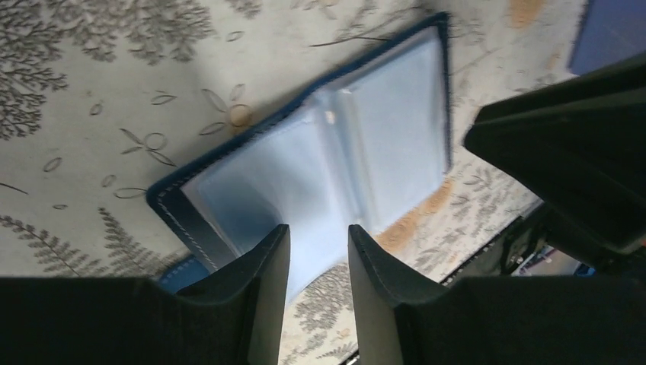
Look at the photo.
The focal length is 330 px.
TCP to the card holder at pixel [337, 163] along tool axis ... 29 mm
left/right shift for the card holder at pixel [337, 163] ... 9 mm to the right
